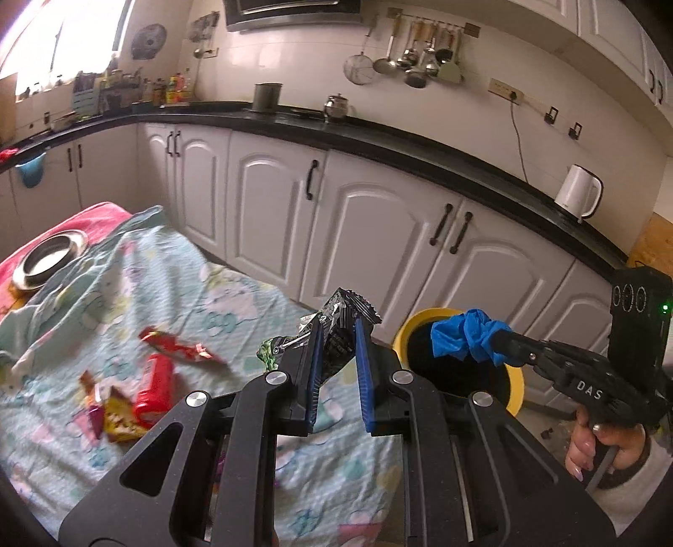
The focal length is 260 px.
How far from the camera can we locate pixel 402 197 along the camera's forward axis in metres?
0.666

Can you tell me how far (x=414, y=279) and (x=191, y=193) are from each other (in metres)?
1.009

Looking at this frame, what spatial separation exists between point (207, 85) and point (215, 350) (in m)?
1.887

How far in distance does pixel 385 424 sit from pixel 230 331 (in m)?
0.268

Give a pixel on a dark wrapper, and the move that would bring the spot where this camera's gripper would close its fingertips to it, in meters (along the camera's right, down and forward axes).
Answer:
(340, 332), offset (0.003, -0.004, -0.010)

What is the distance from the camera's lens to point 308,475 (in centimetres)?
17.6

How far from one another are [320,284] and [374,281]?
0.681 ft

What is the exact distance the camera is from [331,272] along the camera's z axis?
882mm

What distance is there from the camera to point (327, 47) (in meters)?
0.955

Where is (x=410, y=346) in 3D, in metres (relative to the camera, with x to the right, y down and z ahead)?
(0.134, 0.141, 0.441)

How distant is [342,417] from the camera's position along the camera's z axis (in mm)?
234

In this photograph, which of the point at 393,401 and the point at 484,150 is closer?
the point at 393,401

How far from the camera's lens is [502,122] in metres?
0.829

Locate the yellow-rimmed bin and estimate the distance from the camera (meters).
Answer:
(515, 389), 0.355 meters

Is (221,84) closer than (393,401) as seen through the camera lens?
No

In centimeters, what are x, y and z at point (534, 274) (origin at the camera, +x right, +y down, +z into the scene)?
(56.6, 2.0, 58.0)

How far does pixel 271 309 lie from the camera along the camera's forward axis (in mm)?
334

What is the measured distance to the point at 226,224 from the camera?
100.2 centimetres

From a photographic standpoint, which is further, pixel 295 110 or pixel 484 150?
pixel 295 110

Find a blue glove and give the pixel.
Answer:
(462, 336)
